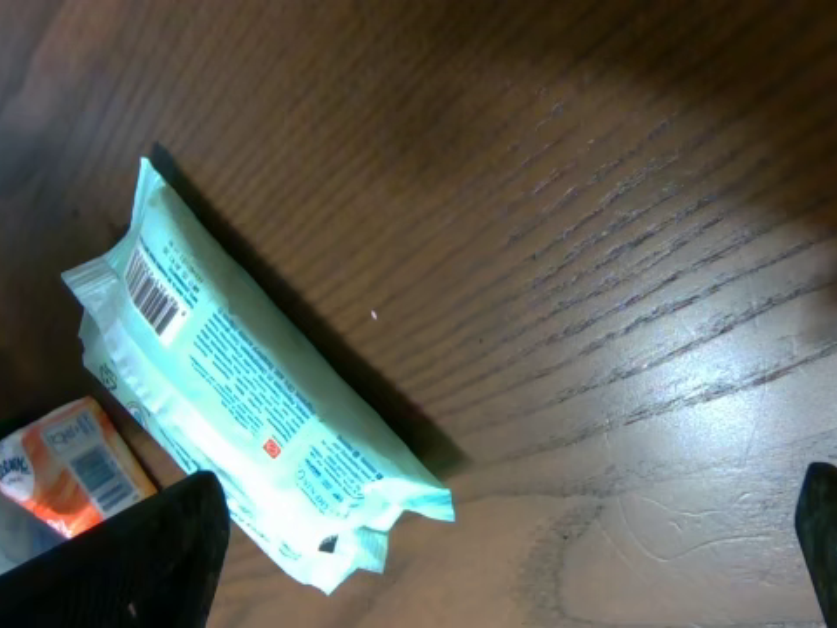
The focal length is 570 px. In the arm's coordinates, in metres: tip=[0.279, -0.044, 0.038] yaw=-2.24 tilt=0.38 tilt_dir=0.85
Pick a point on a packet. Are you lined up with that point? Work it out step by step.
Packet: pixel (63, 468)
Spot straight below the gripper: (582, 376)
Gap right in the image ≈ -0.199 m
Gap up in the image ≈ -0.076 m
Image right, in the arm's axes = (cos(yaw), sin(yaw)) = (cos(-2.24), sin(-2.24)) = (-0.620, -0.784)
Image up, in the arm's axes = (-sin(yaw), cos(yaw)) = (0.784, -0.620)
Move = gap right * image right + gap up * image up = -0.199 * (-0.620, -0.784) + (-0.076) * (0.784, -0.620) = (0.064, 0.203) m
New position = tip + move = (0.279, -0.044) + (0.064, 0.203) = (0.343, 0.159) m
Distance to move = sqrt(0.064^2 + 0.203^2) = 0.213 m
Lined up (within 0.02 m)? 0.213 >= 0.02, so no
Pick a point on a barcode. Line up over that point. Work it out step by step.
Barcode: pixel (156, 302)
Spot straight below the gripper: (582, 376)
Gap right in the image ≈ -0.122 m
Gap up in the image ≈ 0.006 m
Image right, in the arm's axes = (cos(yaw), sin(yaw)) = (cos(-2.24), sin(-2.24)) = (-0.620, -0.784)
Image up, in the arm's axes = (-sin(yaw), cos(yaw)) = (0.784, -0.620)
Move = gap right * image right + gap up * image up = -0.122 * (-0.620, -0.784) + 0.006 * (0.784, -0.620) = (0.080, 0.092) m
New position = tip + move = (0.279, -0.044) + (0.080, 0.092) = (0.359, 0.048) m
Distance to move = sqrt(0.080^2 + 0.092^2) = 0.122 m
Lined up before moving (within 0.02 m)? 0.122 >= 0.02, so no
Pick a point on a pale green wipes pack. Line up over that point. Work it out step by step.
Pale green wipes pack: pixel (218, 375)
Spot straight below the gripper: (582, 376)
Gap right in the image ≈ -0.101 m
Gap up in the image ≈ -0.012 m
Image right, in the arm's axes = (cos(yaw), sin(yaw)) = (cos(-2.24), sin(-2.24)) = (-0.620, -0.784)
Image up, in the arm's axes = (-sin(yaw), cos(yaw)) = (0.784, -0.620)
Move = gap right * image right + gap up * image up = -0.101 * (-0.620, -0.784) + (-0.012) * (0.784, -0.620) = (0.053, 0.087) m
New position = tip + move = (0.279, -0.044) + (0.053, 0.087) = (0.332, 0.043) m
Distance to move = sqrt(0.053^2 + 0.087^2) = 0.102 m
Lined up before moving (within 0.02 m)? 0.102 >= 0.02, so no
